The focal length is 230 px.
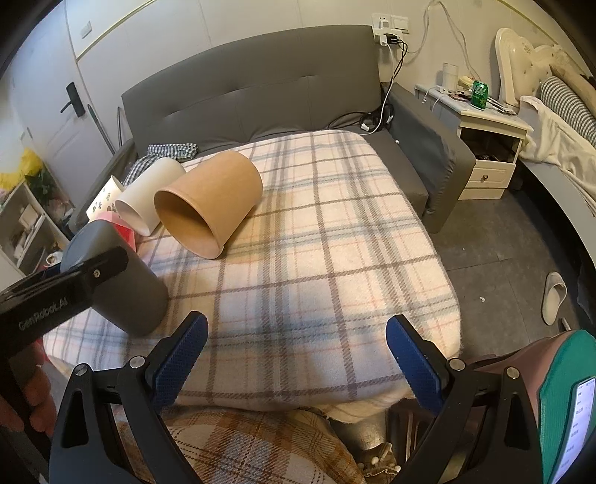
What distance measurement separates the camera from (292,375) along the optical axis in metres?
0.144

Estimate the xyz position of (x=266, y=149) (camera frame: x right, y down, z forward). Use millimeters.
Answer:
(-53, -170, 359)

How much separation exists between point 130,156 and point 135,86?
366mm

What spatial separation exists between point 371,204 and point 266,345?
17.7 cm

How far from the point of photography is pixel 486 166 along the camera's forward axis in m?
0.722

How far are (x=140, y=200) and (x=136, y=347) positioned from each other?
17.3cm

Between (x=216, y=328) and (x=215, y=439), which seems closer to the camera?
(x=215, y=439)

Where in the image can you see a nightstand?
(488, 149)

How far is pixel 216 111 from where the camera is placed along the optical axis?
78.5 centimetres

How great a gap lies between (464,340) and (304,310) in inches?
27.03

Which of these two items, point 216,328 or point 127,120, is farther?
point 127,120

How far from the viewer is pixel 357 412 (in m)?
0.174

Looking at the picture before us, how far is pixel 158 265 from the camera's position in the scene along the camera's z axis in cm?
23.2

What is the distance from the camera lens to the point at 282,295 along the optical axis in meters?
0.187

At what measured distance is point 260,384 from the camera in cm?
14.2

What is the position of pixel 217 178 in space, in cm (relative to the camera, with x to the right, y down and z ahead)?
(-7.2, -6.4, 19.0)

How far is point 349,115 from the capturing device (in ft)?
2.609

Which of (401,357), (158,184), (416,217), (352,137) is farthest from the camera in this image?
(352,137)
